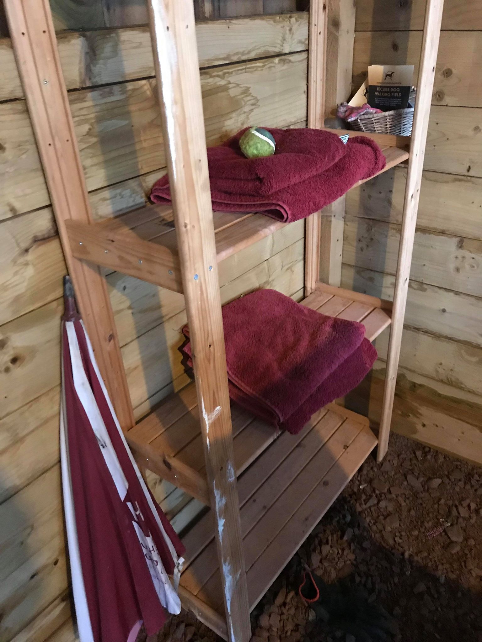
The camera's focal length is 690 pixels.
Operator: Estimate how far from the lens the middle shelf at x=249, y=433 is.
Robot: 161.9cm
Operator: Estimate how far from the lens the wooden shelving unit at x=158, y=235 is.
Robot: 127.8cm
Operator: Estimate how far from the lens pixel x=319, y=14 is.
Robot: 173.1cm
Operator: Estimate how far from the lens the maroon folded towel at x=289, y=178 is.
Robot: 134.8cm
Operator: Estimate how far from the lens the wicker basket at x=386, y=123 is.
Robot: 176.5cm
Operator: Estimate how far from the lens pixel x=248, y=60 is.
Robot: 158.4cm
